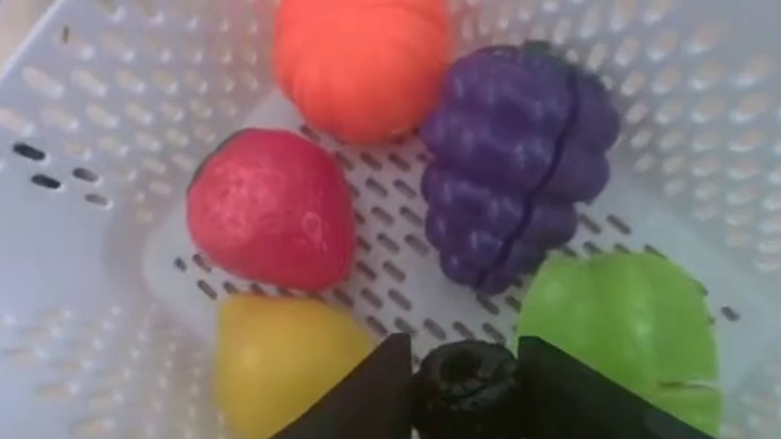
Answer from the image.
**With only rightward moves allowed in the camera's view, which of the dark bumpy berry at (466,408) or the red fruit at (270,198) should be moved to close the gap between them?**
the red fruit

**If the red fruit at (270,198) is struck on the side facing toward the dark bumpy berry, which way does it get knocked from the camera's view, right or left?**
left

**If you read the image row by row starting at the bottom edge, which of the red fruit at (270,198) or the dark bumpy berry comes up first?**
the dark bumpy berry

